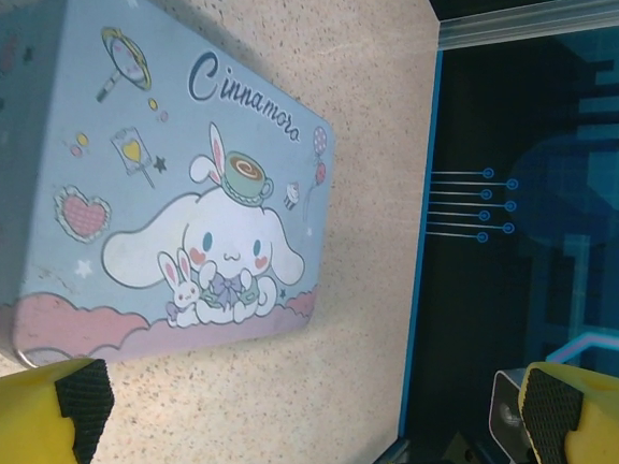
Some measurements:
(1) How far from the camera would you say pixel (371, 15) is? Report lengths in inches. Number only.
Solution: 18.9
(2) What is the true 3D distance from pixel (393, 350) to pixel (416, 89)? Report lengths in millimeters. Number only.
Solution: 400
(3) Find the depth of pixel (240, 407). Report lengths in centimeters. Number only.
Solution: 32.8
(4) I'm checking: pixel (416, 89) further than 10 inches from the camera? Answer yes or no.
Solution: yes
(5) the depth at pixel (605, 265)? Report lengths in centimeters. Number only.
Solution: 62.3
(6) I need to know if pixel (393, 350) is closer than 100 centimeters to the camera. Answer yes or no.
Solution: yes
